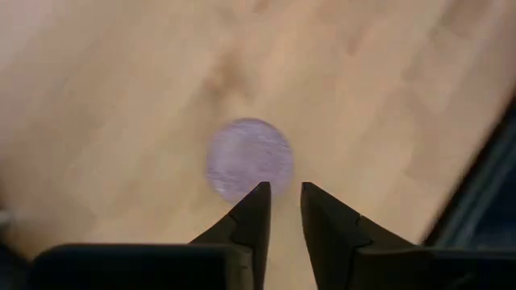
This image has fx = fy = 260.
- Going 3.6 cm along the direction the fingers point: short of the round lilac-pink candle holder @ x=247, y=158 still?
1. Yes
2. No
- 1. Yes
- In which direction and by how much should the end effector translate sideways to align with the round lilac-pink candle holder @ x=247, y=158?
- 1.9 cm to the left
